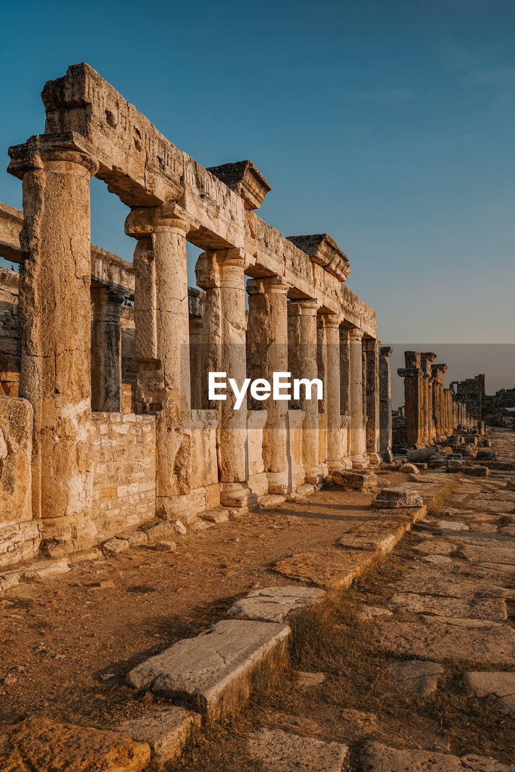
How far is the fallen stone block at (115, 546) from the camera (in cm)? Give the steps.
Opposite edges: (101, 548), (129, 544)
Actual size ≈ 26.9 cm
Size in the image = √((129 - 101)² + (548 - 544)²) = 28 px
Focal length ≈ 600 px
Depth = focal length × actual size / size in the image = 600 × 26.9 / 28 = 576.4 cm
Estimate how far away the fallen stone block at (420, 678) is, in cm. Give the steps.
Opposite edges: (390, 670), (443, 670)
Actual size ≈ 29.2 cm
Size in the image = 443 - 390 = 53 px
Depth = focal length × actual size / size in the image = 600 × 29.2 / 53 = 330.6 cm
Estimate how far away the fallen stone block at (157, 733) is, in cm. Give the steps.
Opposite edges: (127, 720), (174, 758)
Actual size ≈ 24.5 cm
Size in the image = √((174 - 127)² + (758 - 720)²) = 60 px
Depth = focal length × actual size / size in the image = 600 × 24.5 / 60 = 245.0 cm
